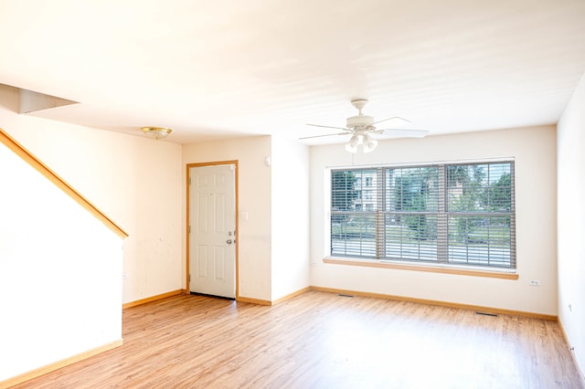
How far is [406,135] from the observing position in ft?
12.7

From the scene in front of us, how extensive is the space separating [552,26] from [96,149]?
4.86 m

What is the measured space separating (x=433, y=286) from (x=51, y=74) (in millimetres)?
4958

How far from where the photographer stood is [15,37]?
2240 mm

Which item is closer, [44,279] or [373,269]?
[44,279]

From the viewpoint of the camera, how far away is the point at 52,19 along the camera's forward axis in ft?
6.62

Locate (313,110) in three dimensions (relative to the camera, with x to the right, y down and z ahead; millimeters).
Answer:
(213, -840, 3945)

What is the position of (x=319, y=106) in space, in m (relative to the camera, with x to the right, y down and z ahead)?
(0.26, -0.84, 3.80)

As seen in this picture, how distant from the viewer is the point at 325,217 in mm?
6309

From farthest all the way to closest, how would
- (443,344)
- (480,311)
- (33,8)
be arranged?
(480,311), (443,344), (33,8)

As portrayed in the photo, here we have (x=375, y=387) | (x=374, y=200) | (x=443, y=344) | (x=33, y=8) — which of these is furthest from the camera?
(x=374, y=200)

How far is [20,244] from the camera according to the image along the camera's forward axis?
3.13 m

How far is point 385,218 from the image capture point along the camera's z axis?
19.5 feet

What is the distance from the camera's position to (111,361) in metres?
3.50

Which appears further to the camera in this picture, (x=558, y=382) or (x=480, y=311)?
(x=480, y=311)

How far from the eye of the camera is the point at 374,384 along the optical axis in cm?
304

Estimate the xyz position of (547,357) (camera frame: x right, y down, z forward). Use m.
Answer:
(2.29, 1.47, 3.57)

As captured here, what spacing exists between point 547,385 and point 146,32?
3.71 meters

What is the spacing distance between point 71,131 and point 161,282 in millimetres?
2423

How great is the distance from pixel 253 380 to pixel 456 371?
1670mm

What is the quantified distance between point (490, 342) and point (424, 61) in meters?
2.91

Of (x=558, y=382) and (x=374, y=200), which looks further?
(x=374, y=200)

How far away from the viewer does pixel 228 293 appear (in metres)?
5.74
